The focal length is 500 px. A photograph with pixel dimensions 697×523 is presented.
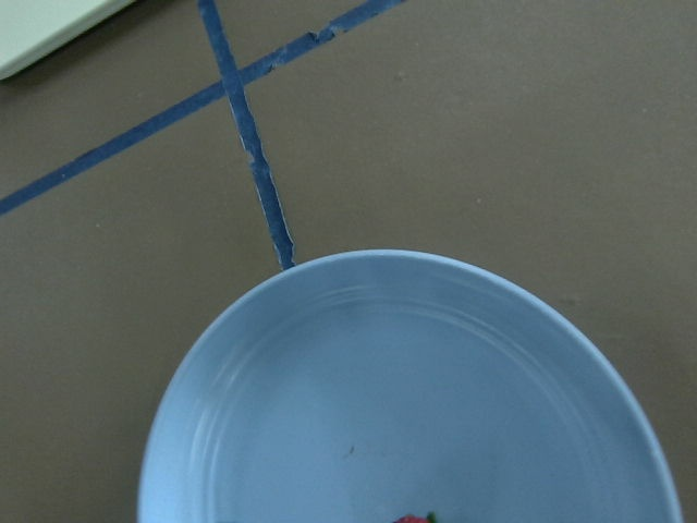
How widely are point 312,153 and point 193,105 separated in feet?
0.25

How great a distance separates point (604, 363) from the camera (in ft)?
0.56

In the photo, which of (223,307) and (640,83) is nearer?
(640,83)

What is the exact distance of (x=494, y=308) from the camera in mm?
193

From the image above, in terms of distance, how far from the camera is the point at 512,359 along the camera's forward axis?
0.646ft

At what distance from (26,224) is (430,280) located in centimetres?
24.0

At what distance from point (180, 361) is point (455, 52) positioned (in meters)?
0.20

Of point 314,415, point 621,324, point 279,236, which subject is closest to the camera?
point 621,324

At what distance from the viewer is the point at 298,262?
23.9cm

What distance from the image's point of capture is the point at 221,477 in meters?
0.22

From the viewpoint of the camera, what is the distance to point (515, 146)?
0.716 feet

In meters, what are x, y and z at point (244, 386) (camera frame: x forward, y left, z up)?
(0.226, 0.047, -0.057)

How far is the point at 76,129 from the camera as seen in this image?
29.3cm

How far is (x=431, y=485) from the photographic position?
201 millimetres

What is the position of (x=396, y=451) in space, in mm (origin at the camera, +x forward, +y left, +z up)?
(207, -19, -79)

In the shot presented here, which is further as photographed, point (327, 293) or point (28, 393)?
point (28, 393)

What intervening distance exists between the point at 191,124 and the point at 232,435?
0.527 ft

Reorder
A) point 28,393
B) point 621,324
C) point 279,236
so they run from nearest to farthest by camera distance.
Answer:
point 621,324
point 279,236
point 28,393

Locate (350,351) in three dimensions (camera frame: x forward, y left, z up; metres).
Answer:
(0.218, 0.000, -0.040)

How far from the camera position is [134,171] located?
27.6 cm

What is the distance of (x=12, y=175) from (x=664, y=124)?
345 mm

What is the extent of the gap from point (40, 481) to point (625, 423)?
27.6 centimetres
